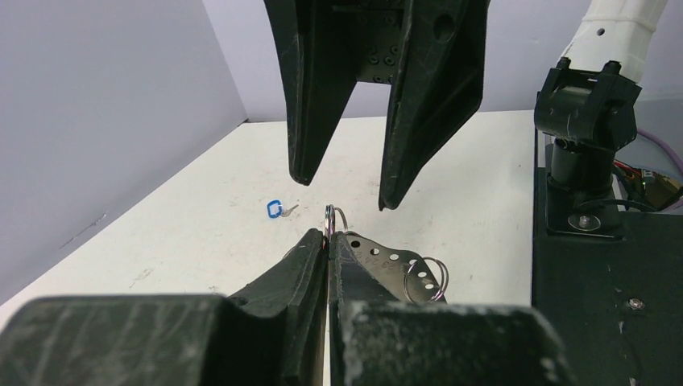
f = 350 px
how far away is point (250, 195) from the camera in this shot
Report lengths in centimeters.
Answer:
61.8 cm
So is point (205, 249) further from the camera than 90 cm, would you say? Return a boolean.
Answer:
False
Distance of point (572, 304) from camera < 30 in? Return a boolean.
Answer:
True
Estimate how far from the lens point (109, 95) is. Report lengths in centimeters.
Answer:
67.2 cm
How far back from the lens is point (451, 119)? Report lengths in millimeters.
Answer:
176 mm
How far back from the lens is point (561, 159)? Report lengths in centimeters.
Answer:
41.0 cm
